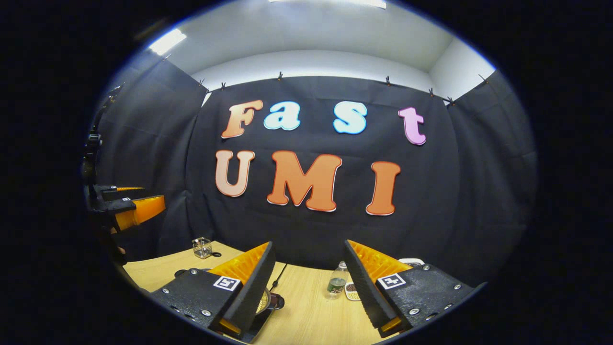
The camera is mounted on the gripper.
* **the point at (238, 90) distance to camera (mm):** 876
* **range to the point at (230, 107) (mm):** 873
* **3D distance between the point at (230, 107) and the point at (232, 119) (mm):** 131
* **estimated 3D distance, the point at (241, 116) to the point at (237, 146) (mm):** 237
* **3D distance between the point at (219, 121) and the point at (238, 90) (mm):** 309
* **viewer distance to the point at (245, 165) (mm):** 851
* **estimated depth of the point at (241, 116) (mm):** 853
